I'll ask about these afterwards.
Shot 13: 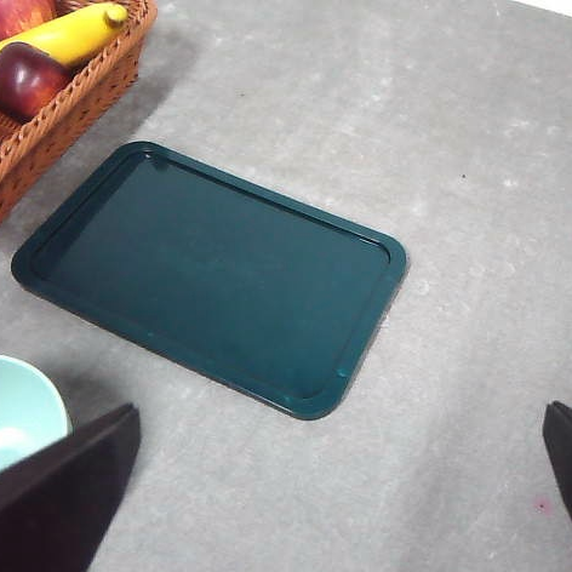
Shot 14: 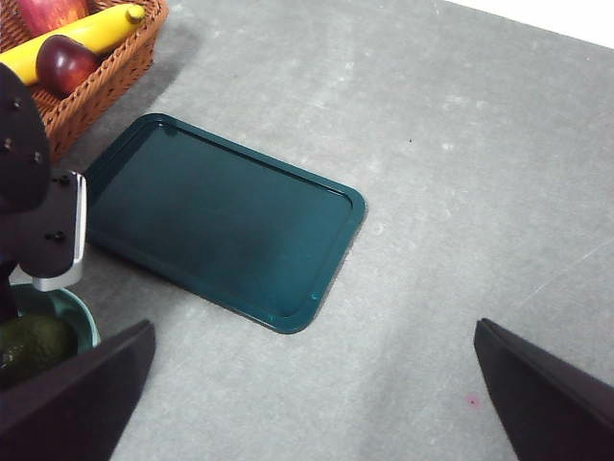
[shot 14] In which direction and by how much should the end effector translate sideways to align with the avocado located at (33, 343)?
About 180 mm left, I think.
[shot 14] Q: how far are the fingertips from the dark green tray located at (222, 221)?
306 mm.
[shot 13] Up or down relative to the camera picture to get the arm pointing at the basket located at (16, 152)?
Needs to go up.
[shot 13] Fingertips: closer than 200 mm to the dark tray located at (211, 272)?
no
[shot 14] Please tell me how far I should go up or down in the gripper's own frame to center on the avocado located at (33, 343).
I'd say 96 mm down.
